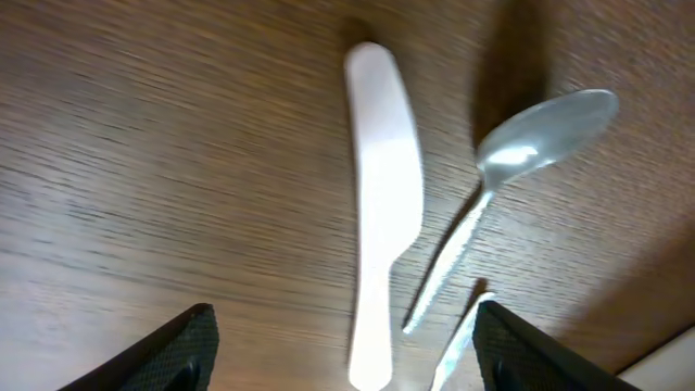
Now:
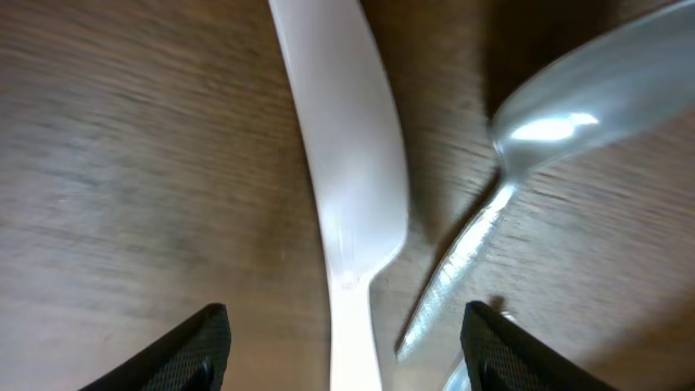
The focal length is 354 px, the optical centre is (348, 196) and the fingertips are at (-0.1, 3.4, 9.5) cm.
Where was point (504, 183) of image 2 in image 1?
[485, 191]
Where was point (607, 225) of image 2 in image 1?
[556, 222]
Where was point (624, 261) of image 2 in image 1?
[570, 249]
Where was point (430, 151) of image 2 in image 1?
[435, 168]
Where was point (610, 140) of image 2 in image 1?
[549, 163]
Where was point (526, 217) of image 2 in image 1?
[500, 216]
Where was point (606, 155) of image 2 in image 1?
[549, 173]
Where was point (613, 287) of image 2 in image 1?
[564, 270]
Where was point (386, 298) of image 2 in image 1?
[398, 279]
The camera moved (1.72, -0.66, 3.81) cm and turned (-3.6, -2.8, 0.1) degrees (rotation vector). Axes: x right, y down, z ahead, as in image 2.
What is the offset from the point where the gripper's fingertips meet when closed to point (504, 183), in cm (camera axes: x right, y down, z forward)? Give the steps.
In image 1: (485, 191)
Lens distortion: small
With the camera's turn undone = (485, 191) rotated by (3.6, 2.8, -0.1) degrees = (506, 168)
Disparity in y = 168 - 183 = -15 px
Pixels from centre = 168 - 196 = -28 px
Depth = (focal length * move down - pixels from centre * move ahead) / disparity = (354 * (-0.66) - (-28) * 3.81) / (-15) = (-233.64 - (-106.68)) / (-15) = -126.96 / (-15) = 8.5 cm
Right of the camera = (x - centre x) * depth / focal length = (504 - 348) * 8.5 / 354 = 3.7 cm
Down from the camera = (y - centre y) * depth / focal length = (183 - 196) * 8.5 / 354 = -0.3 cm
Offset = (right, down, depth) - fingertips = (3.7, -0.3, 8.5) - (-0.1, 3.4, 9.5) = (3.8, -3.7, -1.0) cm
Between the fingers? no
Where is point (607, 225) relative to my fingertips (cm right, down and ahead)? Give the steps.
In image 1: (556, 222)
Lens distortion: small
With the camera's turn undone = (556, 222) rotated by (3.6, 2.8, -0.1) degrees = (579, 200)
Disparity in x = 579 - 607 = -28 px
Pixels from centre = 579 - 348 = 231 px
Depth = (focal length * move right - pixels from centre * move ahead) / disparity = (354 * 1.72 - 231 * 3.81) / (-28) = (608.88 - 880.11) / (-28) = -271.23 / (-28) = 9.7 cm
Right of the camera = (x - centre x) * depth / focal length = (607 - 348) * 9.7 / 354 = 7.1 cm
Down from the camera = (y - centre y) * depth / focal length = (225 - 196) * 9.7 / 354 = 0.8 cm
Offset = (right, down, depth) - fingertips = (7.1, 0.8, 9.7) - (-0.1, 3.4, 9.5) = (7.2, -2.6, 0.2) cm
Between the fingers? no
